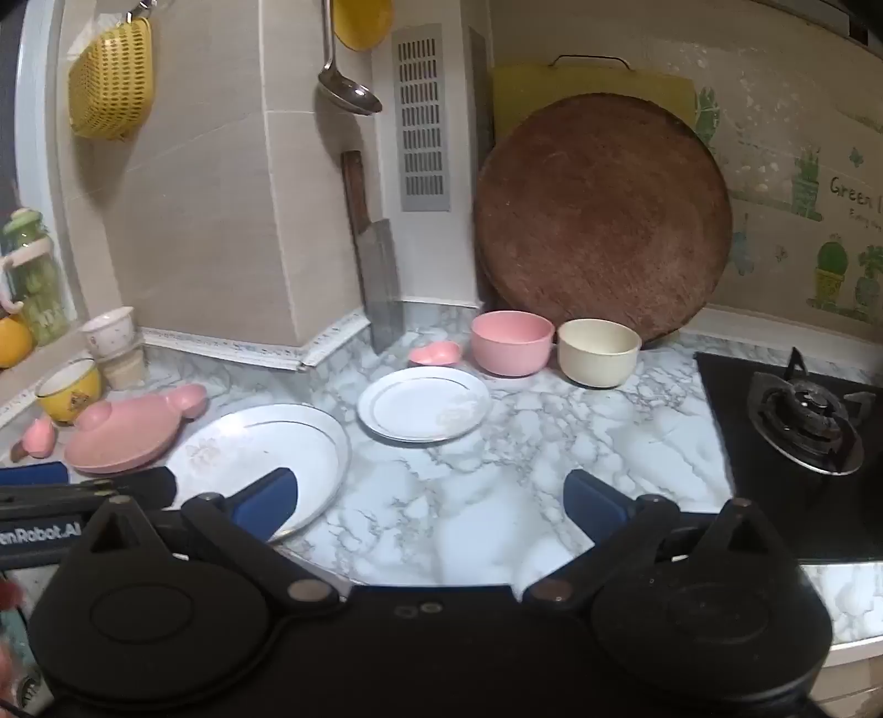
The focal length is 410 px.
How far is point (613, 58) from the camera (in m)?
0.444
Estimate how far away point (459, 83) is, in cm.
47.2
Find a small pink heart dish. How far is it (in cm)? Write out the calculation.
Location: (435, 353)
Endpoints: (410, 353), (461, 353)
Span in pixels = 461 − 410 = 51 px
Actual span ≈ 7.2 cm
Distance = focal length × actual span / span in pixels = 410 × 7.2 / 51 = 57.9 cm
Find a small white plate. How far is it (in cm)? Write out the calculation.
Location: (423, 402)
Endpoints: (356, 411), (492, 401)
Span in pixels = √((492 − 356)² + (411 − 401)²) = 136 px
Actual span ≈ 15.8 cm
Distance = focal length × actual span / span in pixels = 410 × 15.8 / 136 = 47.6 cm
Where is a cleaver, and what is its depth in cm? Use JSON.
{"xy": [378, 275], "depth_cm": 59.6}
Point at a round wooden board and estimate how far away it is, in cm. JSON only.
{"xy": [601, 220], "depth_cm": 49.7}
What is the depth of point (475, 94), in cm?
50.0
